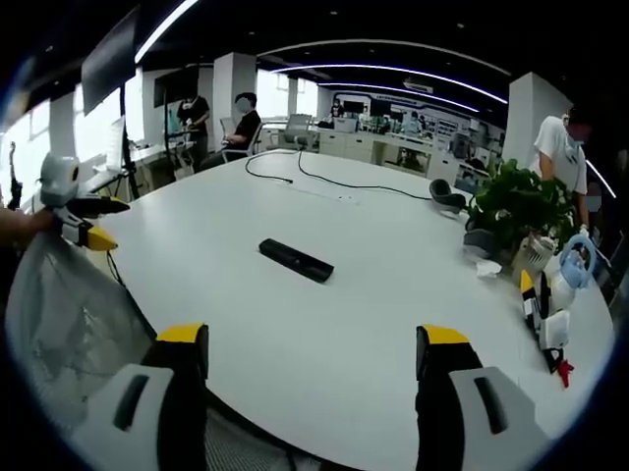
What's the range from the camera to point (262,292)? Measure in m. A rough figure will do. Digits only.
0.31

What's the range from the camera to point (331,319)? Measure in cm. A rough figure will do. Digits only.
28

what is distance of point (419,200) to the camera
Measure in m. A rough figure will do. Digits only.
0.69

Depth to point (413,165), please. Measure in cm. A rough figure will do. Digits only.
358

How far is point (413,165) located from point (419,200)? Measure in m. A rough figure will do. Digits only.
3.54

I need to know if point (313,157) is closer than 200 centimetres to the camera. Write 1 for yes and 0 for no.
1

